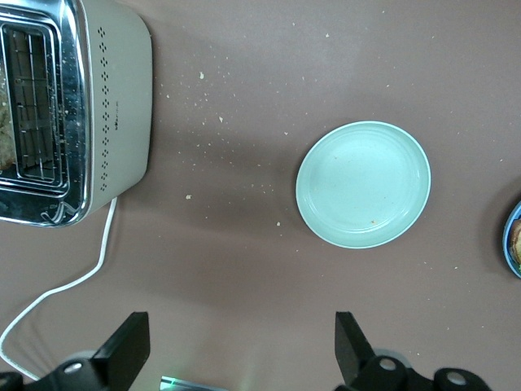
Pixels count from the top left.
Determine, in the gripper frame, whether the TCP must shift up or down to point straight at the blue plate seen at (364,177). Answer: Up.
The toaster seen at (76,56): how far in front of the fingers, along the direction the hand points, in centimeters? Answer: 13 centimeters.
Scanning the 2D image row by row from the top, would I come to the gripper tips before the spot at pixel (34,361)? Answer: Yep.
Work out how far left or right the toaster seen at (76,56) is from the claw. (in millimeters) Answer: Left by 154 millimeters.
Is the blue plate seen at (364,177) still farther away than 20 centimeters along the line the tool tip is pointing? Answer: Yep.
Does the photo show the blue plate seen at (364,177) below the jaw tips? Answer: Nope.
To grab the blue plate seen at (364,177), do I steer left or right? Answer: Right.
